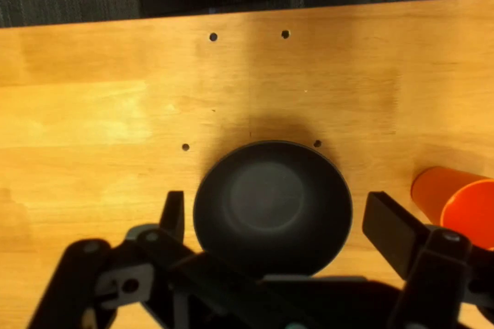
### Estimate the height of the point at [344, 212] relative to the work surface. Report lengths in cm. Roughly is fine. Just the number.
6

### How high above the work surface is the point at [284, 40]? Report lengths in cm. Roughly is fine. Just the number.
0

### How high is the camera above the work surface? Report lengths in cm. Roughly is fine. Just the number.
41

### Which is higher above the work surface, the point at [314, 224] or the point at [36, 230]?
point at [314, 224]

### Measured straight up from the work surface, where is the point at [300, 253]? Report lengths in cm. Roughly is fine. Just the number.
4

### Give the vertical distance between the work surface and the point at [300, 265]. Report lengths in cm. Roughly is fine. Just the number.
5

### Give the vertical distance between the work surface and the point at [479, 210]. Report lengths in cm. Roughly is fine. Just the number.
4

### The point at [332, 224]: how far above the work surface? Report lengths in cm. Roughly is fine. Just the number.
5

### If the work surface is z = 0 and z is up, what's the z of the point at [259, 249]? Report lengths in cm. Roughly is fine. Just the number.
2

